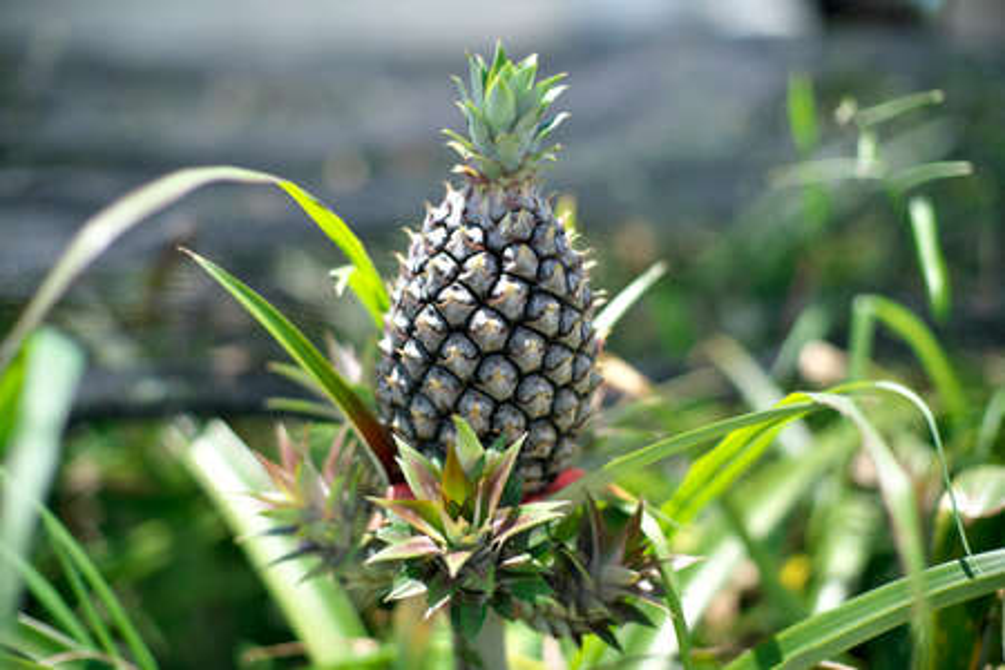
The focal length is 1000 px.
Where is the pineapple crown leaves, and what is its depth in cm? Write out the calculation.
Location: (458, 523)
Edge pixels: (405, 597), (517, 441)
Size in the image = sqrt((517 - 405)^2 + (597 - 441)^2) = 192 px
True size ≈ 9.1 cm
Depth = focal length * true size / size in the image = 1000 * 9.1 / 192 = 47.4 cm
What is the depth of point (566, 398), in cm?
51.2
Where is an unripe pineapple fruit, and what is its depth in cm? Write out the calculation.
Location: (494, 293)
Edge pixels: (503, 52), (525, 490)
Size in the image = sqrt((525 - 503)^2 + (490 - 52)^2) = 439 px
True size ≈ 21.8 cm
Depth = focal length * true size / size in the image = 1000 * 21.8 / 439 = 49.7 cm
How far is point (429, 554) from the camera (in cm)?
47.8
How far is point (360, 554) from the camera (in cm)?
52.6
